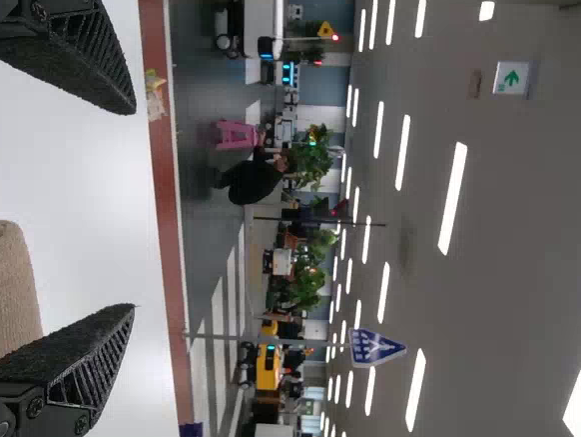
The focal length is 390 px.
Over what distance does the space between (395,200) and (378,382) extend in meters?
3.602

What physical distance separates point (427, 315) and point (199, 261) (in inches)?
119.32

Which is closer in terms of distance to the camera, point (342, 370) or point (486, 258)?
point (486, 258)

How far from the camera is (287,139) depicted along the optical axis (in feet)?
31.988

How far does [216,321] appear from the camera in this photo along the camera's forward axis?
5.079 m

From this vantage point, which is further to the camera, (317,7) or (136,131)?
(317,7)

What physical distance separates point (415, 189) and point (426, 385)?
2.699 m

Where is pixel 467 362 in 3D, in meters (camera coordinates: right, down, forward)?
(1.739, 1.413, 3.866)

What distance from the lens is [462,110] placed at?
164.97 inches

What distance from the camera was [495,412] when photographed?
3297 millimetres

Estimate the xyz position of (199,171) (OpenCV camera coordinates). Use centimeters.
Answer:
(-92.4, -47.6, 395.7)

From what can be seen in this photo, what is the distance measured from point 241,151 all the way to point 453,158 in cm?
328.5

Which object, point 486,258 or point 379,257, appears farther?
point 379,257

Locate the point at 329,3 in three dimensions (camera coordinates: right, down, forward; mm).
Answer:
(1010, -5499, 9842)

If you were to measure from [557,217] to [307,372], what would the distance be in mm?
8543

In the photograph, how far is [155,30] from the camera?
261.1 centimetres

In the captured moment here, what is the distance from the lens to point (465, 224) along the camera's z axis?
4045mm

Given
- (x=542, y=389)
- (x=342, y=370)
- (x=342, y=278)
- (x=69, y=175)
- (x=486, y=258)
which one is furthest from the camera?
(x=342, y=278)

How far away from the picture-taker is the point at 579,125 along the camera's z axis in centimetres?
237.4

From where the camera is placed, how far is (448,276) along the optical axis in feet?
14.568

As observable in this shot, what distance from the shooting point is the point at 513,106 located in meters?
3.142

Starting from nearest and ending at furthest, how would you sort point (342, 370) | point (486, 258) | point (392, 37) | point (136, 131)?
1. point (136, 131)
2. point (486, 258)
3. point (392, 37)
4. point (342, 370)

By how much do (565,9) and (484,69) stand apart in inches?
45.30
